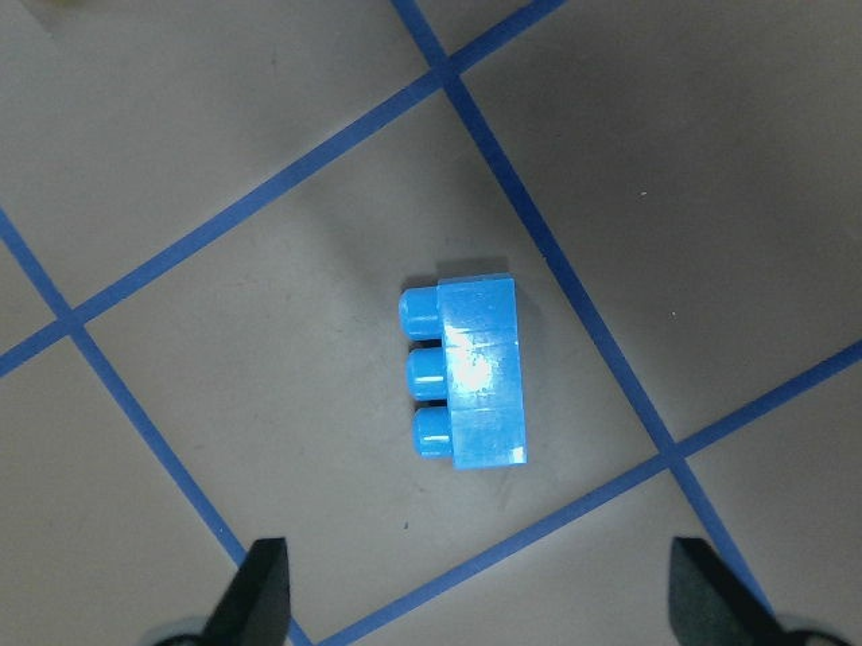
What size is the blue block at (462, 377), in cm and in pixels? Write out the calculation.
True span ~ 8.8 cm
Edges: (455, 279), (470, 468)
Span in the image = sqrt((470 - 455)**2 + (468 - 279)**2) = 190 px
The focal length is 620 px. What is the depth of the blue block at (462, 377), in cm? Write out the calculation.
Depth = focal length * true span / span in the image = 620 * 8.8 / 190 = 28.7 cm
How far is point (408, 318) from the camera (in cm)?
28.8
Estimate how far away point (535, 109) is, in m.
0.28
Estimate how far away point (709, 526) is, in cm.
31.3
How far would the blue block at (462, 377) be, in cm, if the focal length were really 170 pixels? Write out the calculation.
Depth = focal length * true span / span in the image = 170 * 8.8 / 190 = 7.9 cm
